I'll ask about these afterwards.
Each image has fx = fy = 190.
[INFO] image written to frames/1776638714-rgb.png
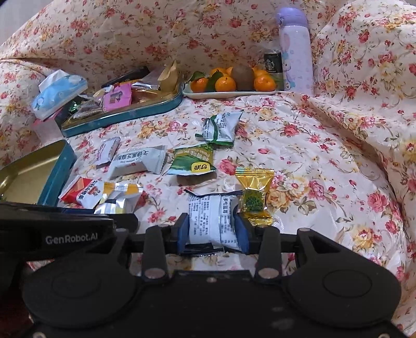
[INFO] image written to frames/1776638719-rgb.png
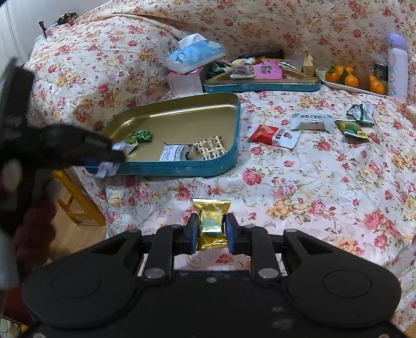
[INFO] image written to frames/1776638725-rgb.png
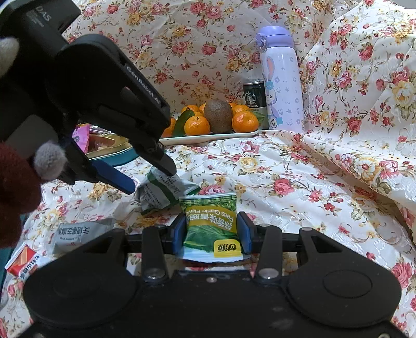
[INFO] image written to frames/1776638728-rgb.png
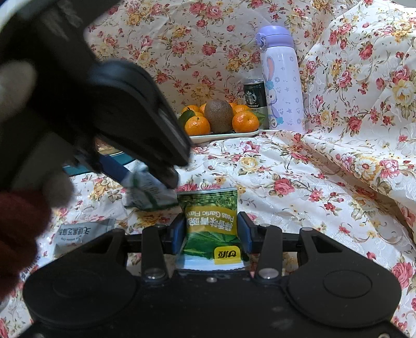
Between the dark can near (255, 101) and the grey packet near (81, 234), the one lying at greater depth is the dark can.
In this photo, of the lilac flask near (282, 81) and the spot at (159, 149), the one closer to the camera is the spot at (159, 149).
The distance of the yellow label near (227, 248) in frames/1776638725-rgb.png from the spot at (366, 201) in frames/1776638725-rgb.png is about 16 centimeters.
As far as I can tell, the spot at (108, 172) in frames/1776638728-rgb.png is 17 centimeters from the camera.
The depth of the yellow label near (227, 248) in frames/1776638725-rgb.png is 11 centimeters.
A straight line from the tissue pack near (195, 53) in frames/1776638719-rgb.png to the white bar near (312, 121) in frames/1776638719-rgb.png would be 36 centimeters long.
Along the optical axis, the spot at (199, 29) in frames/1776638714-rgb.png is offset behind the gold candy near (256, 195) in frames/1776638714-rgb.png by 21 centimeters.
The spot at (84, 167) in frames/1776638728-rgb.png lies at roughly 26 centimeters from the camera.
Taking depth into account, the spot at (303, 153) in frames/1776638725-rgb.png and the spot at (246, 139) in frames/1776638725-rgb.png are 9 centimeters apart.
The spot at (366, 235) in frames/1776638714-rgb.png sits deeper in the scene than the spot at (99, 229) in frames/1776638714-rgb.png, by 4 centimeters.
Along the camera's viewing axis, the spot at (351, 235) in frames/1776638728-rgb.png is 13 centimeters out.
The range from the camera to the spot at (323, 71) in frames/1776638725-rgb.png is 25 centimeters.
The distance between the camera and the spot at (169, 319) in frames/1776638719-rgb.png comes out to 4 centimeters.
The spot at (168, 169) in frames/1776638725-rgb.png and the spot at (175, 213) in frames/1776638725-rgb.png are 5 centimeters apart.
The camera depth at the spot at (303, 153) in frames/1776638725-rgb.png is 24 centimeters.
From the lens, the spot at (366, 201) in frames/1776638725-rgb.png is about 15 centimeters away.
